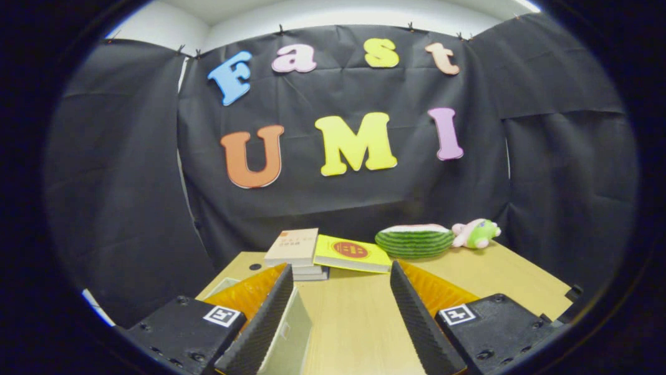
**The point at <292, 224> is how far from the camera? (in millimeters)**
about 940 millimeters

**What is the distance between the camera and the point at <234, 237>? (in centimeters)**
about 96.4 centimeters

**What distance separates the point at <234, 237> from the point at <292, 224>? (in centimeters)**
about 34.6 centimeters

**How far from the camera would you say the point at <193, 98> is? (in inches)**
about 33.5 inches

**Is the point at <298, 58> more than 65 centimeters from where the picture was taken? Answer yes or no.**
yes

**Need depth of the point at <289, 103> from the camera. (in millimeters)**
about 901 millimeters

